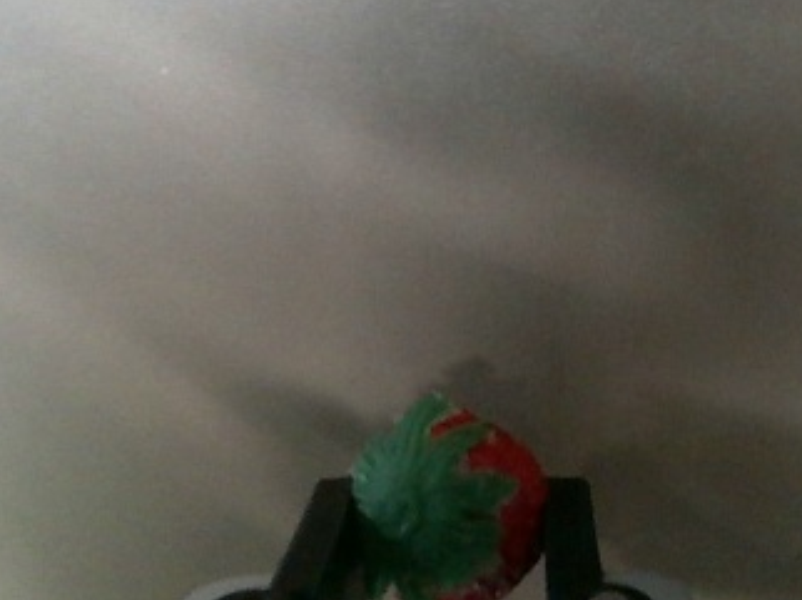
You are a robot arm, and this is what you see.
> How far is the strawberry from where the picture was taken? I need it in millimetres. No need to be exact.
about 145 mm
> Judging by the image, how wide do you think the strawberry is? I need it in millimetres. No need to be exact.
about 33 mm
